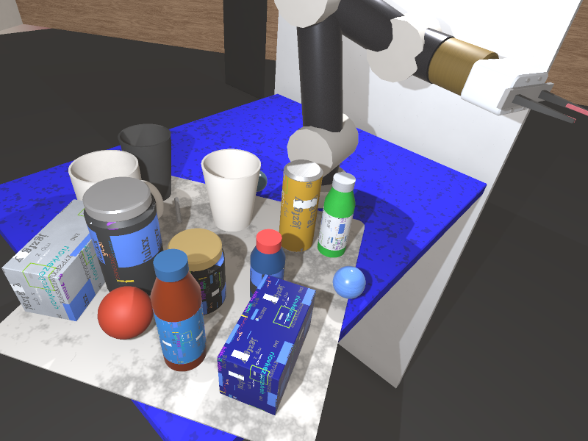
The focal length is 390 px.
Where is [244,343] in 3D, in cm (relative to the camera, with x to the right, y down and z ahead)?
(-4.9, 12.0, 38.5)

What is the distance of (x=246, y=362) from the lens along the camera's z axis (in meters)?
0.370

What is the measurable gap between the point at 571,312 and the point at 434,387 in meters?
0.760

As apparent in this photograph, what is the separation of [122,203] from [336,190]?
265 mm

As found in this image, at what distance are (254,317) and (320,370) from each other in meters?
0.105

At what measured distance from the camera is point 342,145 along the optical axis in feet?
2.082

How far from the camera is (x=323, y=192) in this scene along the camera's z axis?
66.6 centimetres

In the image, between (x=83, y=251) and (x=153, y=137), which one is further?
(x=153, y=137)

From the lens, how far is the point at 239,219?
60.2 cm

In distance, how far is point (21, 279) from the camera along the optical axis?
1.424 feet

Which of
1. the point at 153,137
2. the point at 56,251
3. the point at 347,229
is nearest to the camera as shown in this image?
the point at 56,251

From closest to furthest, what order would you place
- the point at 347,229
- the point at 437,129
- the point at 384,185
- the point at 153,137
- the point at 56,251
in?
the point at 56,251 → the point at 347,229 → the point at 153,137 → the point at 384,185 → the point at 437,129

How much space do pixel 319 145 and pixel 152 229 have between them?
0.949 ft

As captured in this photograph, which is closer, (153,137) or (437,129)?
(153,137)

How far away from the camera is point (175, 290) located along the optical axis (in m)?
0.361

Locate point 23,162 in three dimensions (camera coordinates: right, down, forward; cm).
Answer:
(-146.6, -31.3, 213.7)

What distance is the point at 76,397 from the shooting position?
46.79 inches

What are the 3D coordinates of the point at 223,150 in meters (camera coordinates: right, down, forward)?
(-0.108, -0.108, 0.603)

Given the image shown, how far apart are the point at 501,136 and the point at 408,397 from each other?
0.904m

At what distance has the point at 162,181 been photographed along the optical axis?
63.9cm

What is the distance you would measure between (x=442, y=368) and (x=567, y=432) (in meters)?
0.390

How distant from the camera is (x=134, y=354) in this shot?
442 mm

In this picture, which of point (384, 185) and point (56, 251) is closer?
point (56, 251)
